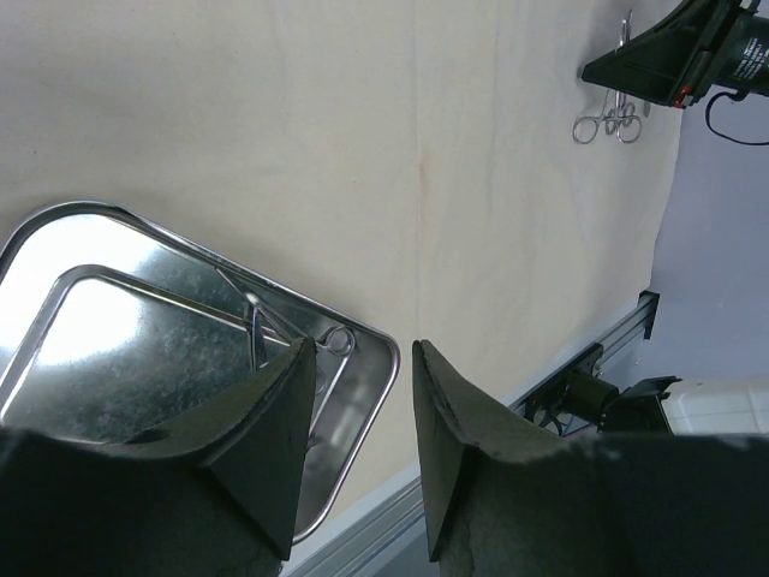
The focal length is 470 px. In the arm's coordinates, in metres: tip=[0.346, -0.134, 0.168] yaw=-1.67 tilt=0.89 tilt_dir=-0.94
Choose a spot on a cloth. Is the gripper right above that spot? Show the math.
Cloth: pixel (391, 137)
Going straight down, the gripper lands at: (191, 255)
Offset right in the picture ≈ 0.148 m
Offset up in the picture ≈ 0.058 m
Picture right, in the arm's axes = (cos(yaw), sin(yaw)) = (cos(-1.67), sin(-1.67)) = (-0.099, -0.995)
Picture up, in the arm's axes = (-sin(yaw), cos(yaw)) = (0.995, -0.099)
Move = offset right * picture right + offset up * picture up = 0.148 * (-0.099, -0.995) + 0.058 * (0.995, -0.099) = (0.043, -0.153) m
Goal = tip + move = (0.346, -0.134) + (0.043, -0.153) = (0.389, -0.287) m
Distance to move = sqrt(0.043^2 + (-0.153)^2) = 0.159 m
Lined up (within 0.02 m)? 0.159 >= 0.02, so no
